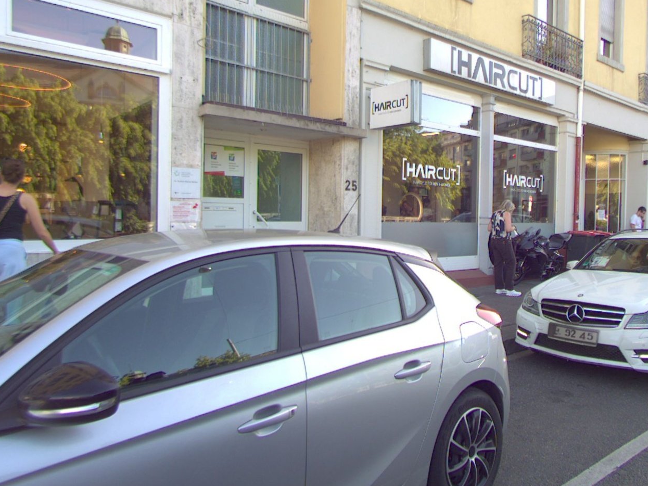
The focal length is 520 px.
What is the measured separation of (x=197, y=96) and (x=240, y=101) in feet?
4.31

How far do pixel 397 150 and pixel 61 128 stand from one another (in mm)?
8693

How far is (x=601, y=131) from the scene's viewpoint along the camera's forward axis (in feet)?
47.6

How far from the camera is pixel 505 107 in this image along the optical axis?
10.3m

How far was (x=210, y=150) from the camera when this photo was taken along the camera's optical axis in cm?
738

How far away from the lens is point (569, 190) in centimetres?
1161

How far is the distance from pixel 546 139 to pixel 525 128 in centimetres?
222

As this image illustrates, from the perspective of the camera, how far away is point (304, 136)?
8097 mm

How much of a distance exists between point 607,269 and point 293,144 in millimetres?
4822

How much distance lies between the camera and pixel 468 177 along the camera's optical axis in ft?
33.2

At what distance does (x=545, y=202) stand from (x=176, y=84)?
8.94 m

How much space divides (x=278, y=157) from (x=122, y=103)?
2602 mm

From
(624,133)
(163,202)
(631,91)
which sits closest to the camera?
(163,202)

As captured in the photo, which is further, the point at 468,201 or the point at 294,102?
the point at 468,201

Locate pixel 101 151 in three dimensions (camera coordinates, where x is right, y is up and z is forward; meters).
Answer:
(-3.70, 1.48, 8.96)

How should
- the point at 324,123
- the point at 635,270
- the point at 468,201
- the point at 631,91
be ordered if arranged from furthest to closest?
the point at 631,91, the point at 468,201, the point at 324,123, the point at 635,270

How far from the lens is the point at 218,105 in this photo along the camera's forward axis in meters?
6.25

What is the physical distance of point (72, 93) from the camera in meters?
10.4

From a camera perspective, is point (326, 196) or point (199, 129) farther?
point (326, 196)

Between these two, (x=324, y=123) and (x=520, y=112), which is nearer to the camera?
(x=324, y=123)

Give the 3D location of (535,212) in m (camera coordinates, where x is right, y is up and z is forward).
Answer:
(5.63, 0.80, 13.27)

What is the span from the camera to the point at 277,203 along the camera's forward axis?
368 inches

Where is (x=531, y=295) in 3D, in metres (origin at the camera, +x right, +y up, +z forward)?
(2.31, -0.57, 5.61)
